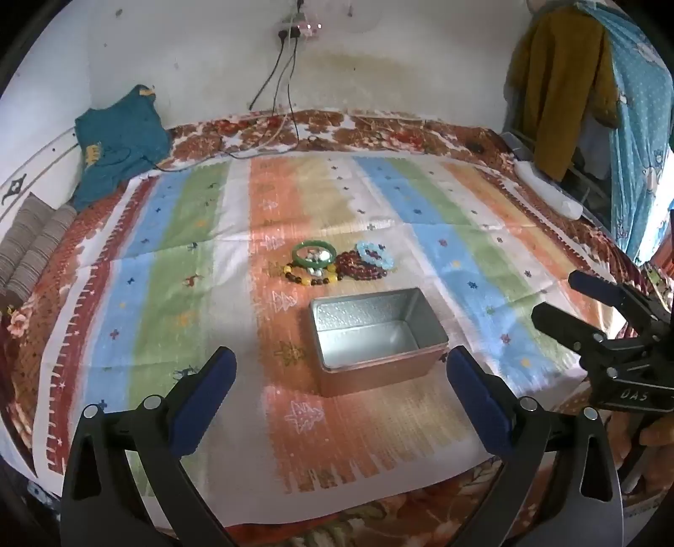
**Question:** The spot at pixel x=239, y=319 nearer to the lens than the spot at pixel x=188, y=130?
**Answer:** yes

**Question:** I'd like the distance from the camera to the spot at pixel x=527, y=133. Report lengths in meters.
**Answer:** I'd say 0.953 m.

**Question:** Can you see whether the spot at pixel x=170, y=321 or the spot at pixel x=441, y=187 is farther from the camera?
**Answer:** The spot at pixel x=441, y=187 is further.

